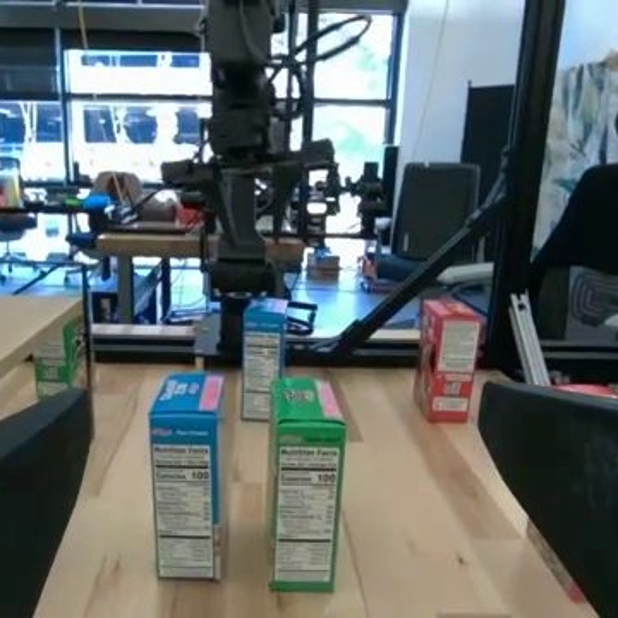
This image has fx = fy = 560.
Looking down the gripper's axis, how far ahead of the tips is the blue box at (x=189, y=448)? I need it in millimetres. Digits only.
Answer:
210
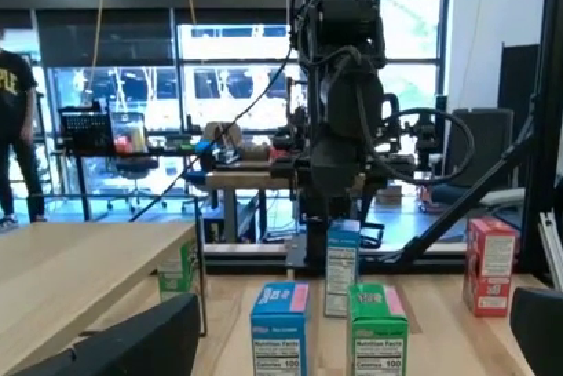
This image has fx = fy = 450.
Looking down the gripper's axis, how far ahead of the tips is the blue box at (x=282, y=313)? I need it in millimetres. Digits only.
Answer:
217
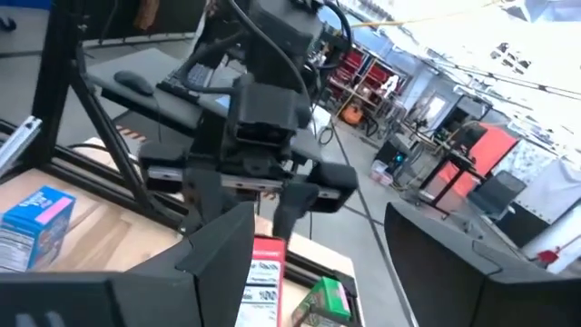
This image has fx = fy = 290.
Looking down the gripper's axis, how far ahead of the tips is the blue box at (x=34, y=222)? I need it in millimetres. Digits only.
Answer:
210
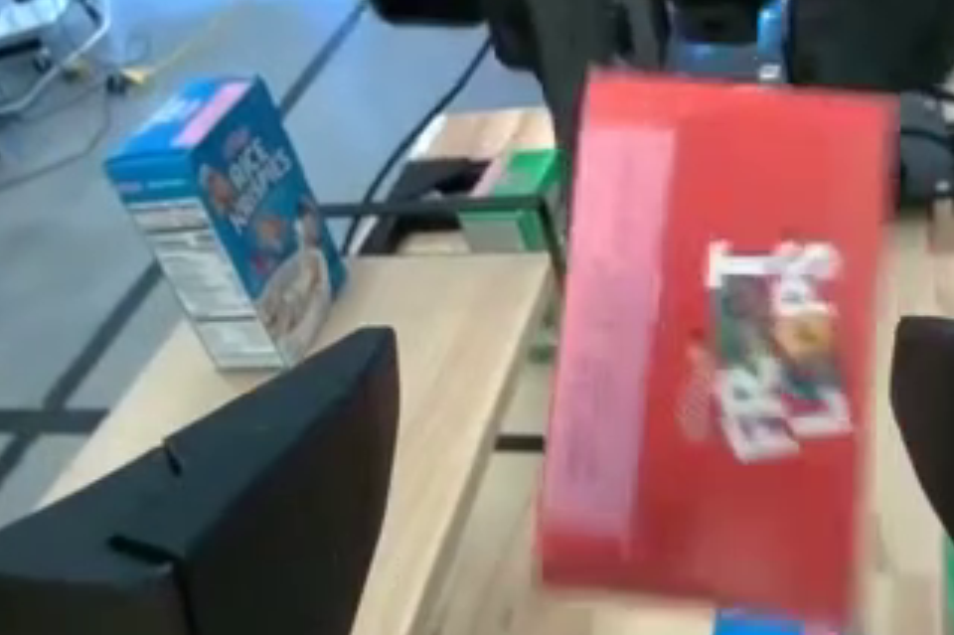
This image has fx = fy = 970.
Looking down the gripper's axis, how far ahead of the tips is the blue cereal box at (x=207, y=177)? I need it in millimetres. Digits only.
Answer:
315
